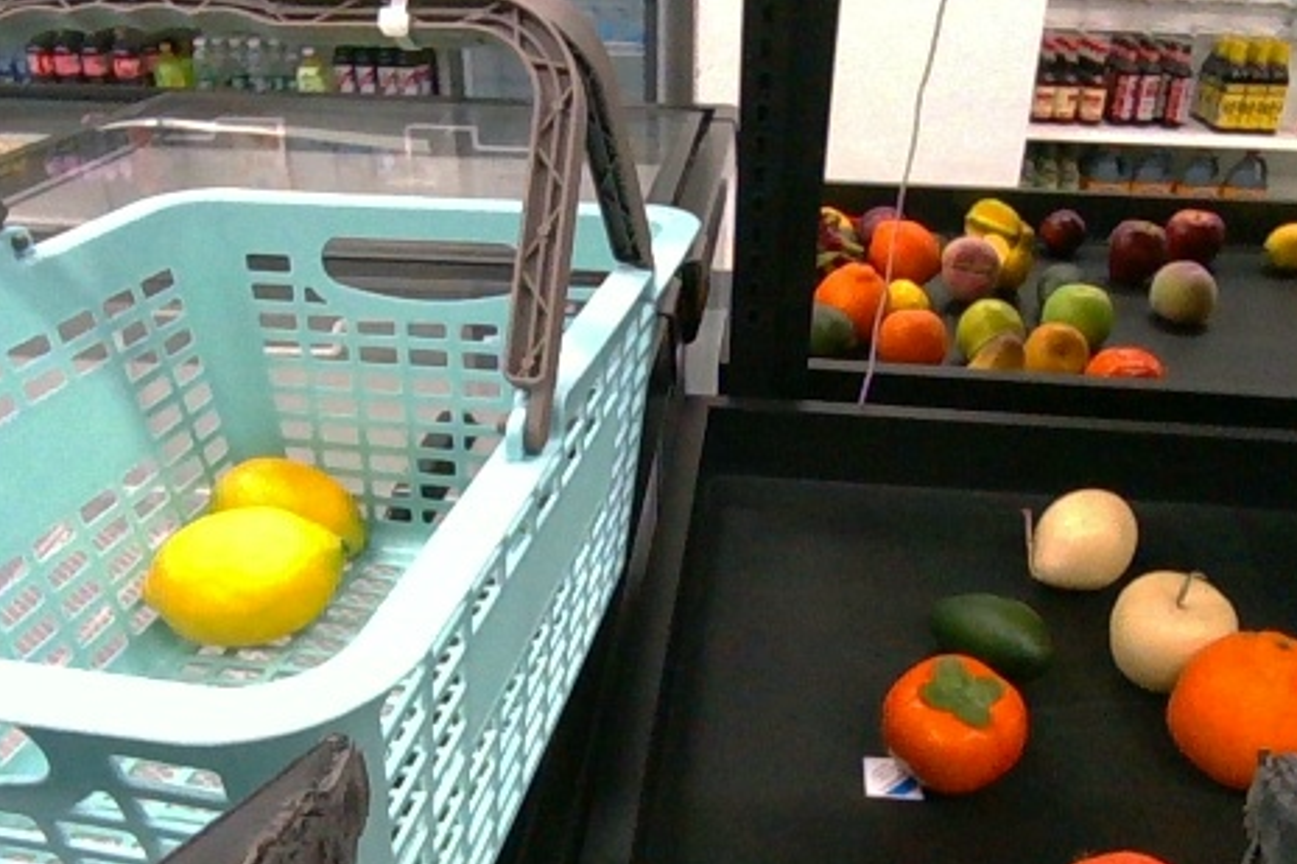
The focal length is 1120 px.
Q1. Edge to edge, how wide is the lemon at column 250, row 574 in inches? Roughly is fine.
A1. About 3 inches

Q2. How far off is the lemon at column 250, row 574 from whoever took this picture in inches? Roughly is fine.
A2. About 20 inches

